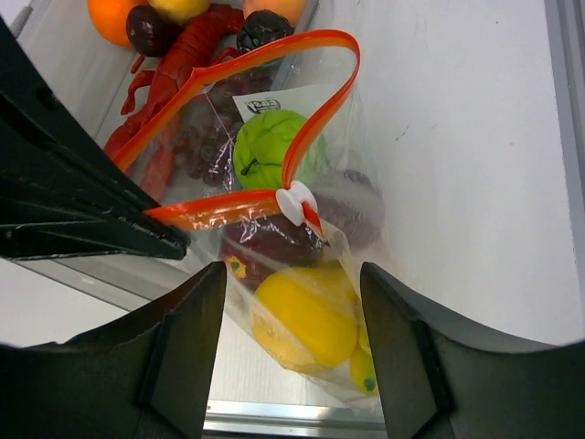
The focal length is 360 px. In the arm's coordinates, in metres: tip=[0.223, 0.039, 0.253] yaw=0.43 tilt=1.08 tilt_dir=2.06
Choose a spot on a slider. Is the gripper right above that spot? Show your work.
Slider: pixel (294, 203)
Where the gripper would land: (308, 280)
Offset right in the picture ≈ 0.001 m
Offset up in the picture ≈ 0.027 m
Picture right, in the arm's axes = (cos(yaw), sin(yaw)) = (cos(0.43), sin(0.43)) = (0.909, 0.417)
Picture up, in the arm's axes = (-sin(yaw), cos(yaw)) = (-0.417, 0.909)
Move = offset right × picture right + offset up × picture up = 0.001 × (0.909, 0.417) + 0.027 × (-0.417, 0.909) = (-0.010, 0.025) m
Goal = tip + move = (0.223, 0.039) + (-0.010, 0.025) = (0.213, 0.064) m
Distance to move = √((-0.010)² + 0.025²) = 0.027 m
Lined up (within 0.02 m)? 0.027 ≥ 0.02, so no
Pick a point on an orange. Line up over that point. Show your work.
Orange: pixel (114, 13)
Where the gripper would land: (308, 280)
Offset right in the picture ≈ -0.226 m
Offset up in the picture ≈ 0.308 m
Picture right, in the arm's axes = (cos(yaw), sin(yaw)) = (cos(0.43), sin(0.43)) = (0.909, 0.417)
Picture up, in the arm's axes = (-sin(yaw), cos(yaw)) = (-0.417, 0.909)
Move = offset right × picture right + offset up × picture up = -0.226 × (0.909, 0.417) + 0.308 × (-0.417, 0.909) = (-0.334, 0.186) m
Goal = tip + move = (0.223, 0.039) + (-0.334, 0.186) = (-0.111, 0.225) m
Distance to move = √((-0.334)² + 0.186²) = 0.382 m
Lined up already (within 0.02 m)? 0.382 ≥ 0.02, so no
